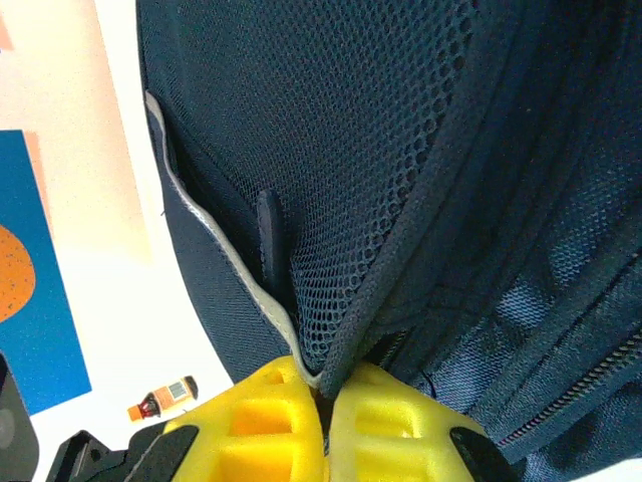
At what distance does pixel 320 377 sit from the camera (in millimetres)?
83

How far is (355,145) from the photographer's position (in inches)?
3.34

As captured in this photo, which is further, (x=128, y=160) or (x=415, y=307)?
(x=128, y=160)

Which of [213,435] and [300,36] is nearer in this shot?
[213,435]

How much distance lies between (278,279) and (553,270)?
0.069m

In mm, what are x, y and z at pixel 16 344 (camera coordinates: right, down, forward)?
(-437, 153, 564)

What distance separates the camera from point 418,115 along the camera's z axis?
0.071m

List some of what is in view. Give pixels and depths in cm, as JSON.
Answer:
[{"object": "little orange-capped tube", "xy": [162, 399], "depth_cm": 59.8}]

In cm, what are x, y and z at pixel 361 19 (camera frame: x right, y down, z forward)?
(0.9, -4.6, 8.2)

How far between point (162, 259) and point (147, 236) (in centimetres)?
6.1

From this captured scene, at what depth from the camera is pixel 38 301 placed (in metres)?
0.579

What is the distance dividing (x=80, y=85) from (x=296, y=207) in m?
0.668

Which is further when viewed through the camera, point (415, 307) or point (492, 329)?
point (492, 329)

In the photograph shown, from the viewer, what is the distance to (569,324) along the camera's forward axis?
0.097 m

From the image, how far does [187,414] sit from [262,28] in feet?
0.335

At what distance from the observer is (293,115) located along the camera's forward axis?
10.5 cm

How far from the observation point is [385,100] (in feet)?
0.254

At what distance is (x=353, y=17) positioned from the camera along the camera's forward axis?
0.084m
